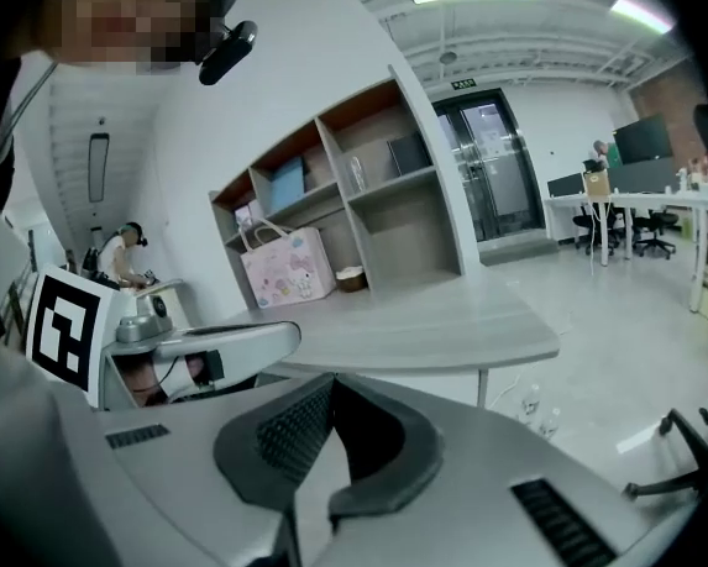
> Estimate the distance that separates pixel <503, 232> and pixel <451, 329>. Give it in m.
roughly 3.228 m
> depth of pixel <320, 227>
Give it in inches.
Depth: 26.5 in.
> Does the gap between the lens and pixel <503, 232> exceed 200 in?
No.
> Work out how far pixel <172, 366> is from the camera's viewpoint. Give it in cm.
It's roughly 7.7 cm from the lens.
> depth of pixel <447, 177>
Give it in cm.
Somewhere near 47.2 cm.
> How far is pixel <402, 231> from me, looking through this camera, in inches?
22.7 in, roughly.
